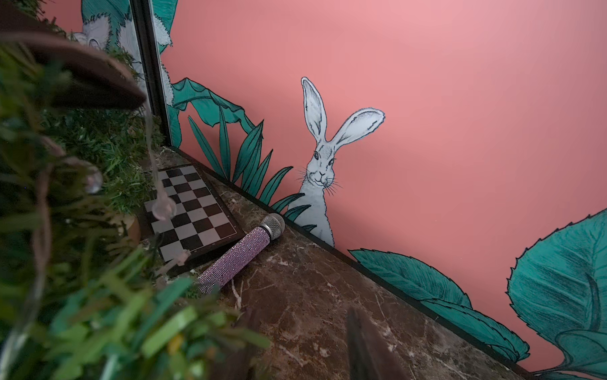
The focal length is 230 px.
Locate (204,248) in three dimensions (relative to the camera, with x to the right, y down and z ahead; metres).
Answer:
(-0.178, 0.098, 0.399)

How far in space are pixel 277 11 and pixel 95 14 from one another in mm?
423

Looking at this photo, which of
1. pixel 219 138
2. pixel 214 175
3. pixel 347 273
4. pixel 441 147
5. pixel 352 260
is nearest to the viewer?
pixel 441 147

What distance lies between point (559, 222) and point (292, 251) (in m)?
0.413

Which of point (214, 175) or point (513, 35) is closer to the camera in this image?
point (513, 35)

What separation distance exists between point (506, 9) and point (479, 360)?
47.5 centimetres

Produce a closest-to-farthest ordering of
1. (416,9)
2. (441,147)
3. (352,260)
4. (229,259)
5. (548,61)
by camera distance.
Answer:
(548,61)
(416,9)
(441,147)
(229,259)
(352,260)

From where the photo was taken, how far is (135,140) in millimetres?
305

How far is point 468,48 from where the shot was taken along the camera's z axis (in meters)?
0.298

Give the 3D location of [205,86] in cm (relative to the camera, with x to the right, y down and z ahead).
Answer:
(-24.4, -23.8, 55.9)

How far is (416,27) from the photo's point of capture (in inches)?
12.47

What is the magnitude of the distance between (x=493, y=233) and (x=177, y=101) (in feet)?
2.523

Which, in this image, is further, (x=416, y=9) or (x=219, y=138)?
(x=219, y=138)

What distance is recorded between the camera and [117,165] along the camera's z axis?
0.274 meters

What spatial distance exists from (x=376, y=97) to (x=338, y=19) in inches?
5.01

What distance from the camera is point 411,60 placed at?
33.3cm

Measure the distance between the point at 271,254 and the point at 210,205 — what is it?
0.167 m

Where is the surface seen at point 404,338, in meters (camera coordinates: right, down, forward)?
(0.169, 0.233, 0.376)

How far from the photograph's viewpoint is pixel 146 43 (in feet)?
1.891

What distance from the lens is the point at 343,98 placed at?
40.2cm

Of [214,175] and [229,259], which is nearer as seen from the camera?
[229,259]

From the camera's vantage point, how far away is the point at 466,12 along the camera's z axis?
0.943 ft

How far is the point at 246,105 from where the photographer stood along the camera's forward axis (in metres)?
0.517
